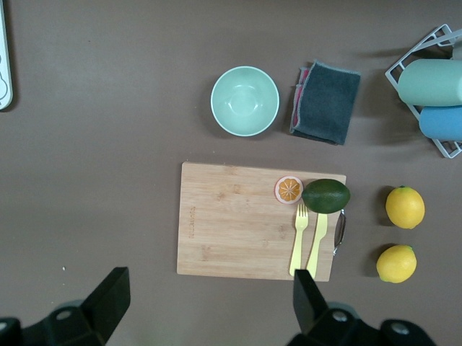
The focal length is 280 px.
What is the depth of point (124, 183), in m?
0.561
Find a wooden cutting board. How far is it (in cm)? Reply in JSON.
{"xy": [245, 220], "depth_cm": 57.1}
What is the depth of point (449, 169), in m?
0.580
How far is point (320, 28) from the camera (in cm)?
52.4
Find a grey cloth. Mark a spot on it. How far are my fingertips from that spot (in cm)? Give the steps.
Where the fingertips would meet: pixel (214, 275), depth ≈ 16.4 cm
Grey cloth: pixel (325, 101), depth ≈ 52.5 cm
Ahead = object depth − fingertip depth = 52.5 − 16.4 = 36.1 cm
Right of the fingertips ≈ 18.6 cm
Down from the fingertips ≈ -19.8 cm
Straight-line distance = √(ahead² + right² + down²) = √(36.1² + 18.6² + (-19.8)²) = 45.2 cm
